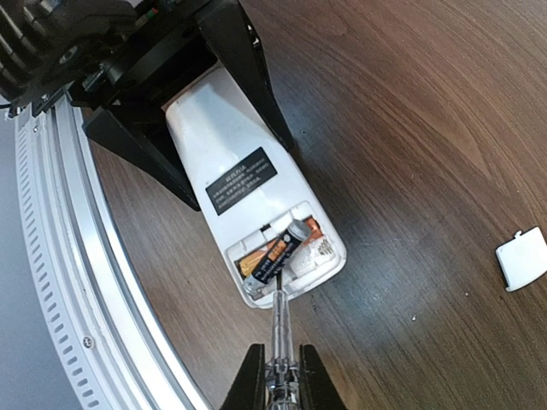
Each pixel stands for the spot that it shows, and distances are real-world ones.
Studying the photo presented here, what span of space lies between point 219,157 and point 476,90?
22.8cm

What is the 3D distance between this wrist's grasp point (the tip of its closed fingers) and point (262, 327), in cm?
9.5

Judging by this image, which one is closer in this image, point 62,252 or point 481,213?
point 481,213

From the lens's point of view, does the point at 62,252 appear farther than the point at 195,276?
Yes

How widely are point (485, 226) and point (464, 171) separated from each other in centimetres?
4.5

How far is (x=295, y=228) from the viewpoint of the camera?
0.124 m

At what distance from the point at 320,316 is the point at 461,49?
10.74 inches

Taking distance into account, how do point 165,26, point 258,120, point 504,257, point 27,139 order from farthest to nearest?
point 27,139, point 504,257, point 258,120, point 165,26

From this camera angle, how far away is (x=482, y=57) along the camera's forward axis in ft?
0.690

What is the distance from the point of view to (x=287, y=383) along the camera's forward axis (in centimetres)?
6.8

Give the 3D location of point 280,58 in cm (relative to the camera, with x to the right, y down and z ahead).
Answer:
(0.3, -13.1, 24.0)

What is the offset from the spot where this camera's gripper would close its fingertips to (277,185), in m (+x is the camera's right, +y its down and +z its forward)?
(-0.002, -0.062, 0.040)

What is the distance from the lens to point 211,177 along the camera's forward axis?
143 mm

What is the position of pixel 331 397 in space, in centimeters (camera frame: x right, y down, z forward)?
(1.3, 4.8, 6.0)

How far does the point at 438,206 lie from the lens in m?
0.184

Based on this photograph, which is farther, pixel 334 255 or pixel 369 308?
pixel 369 308

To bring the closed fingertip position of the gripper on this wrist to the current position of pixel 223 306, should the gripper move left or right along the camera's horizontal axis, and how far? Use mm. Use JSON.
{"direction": "left", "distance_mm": 39}

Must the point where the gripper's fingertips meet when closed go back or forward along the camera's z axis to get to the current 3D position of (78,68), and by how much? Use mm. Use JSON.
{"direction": "back", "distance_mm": 17}

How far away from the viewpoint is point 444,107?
0.203 meters

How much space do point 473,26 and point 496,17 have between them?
5.1cm

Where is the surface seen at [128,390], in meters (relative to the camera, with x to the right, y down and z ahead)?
(-0.121, 0.152, 0.179)

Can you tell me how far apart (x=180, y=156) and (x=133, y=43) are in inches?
2.64

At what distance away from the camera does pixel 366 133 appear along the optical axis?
207mm

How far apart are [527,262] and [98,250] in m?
0.346

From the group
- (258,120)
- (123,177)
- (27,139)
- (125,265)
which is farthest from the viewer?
(27,139)

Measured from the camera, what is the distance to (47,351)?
197 mm

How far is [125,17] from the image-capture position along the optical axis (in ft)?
0.229
